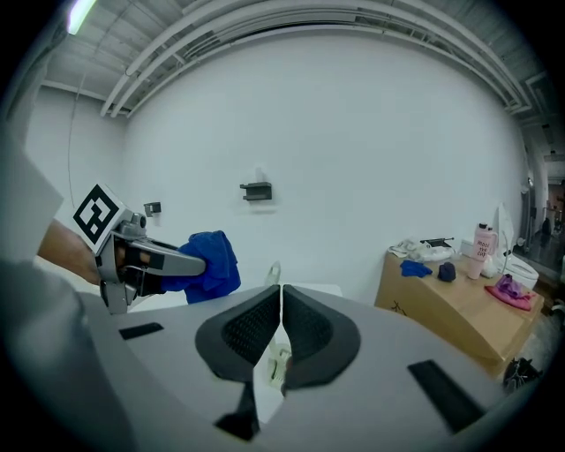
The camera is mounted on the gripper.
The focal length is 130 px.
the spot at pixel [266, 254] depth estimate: 84.7cm
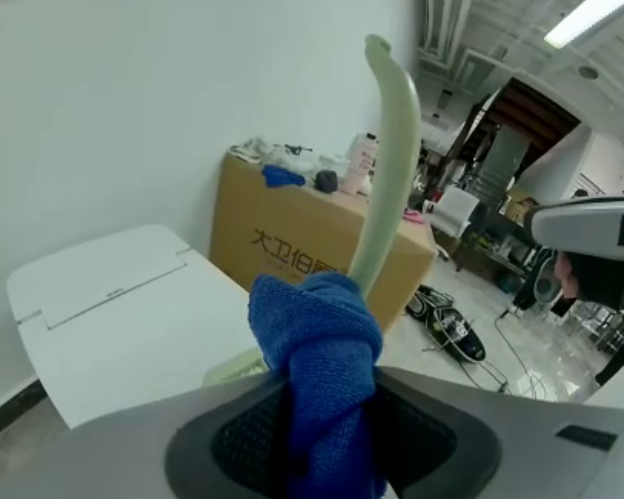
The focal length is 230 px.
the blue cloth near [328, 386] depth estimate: 7.1cm
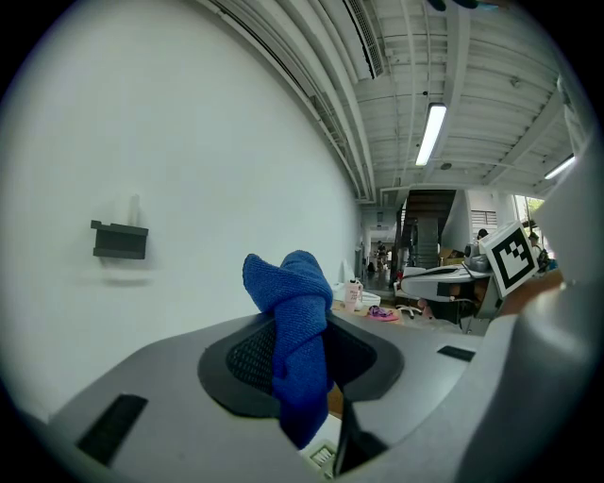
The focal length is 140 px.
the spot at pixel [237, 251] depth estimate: 62.3cm
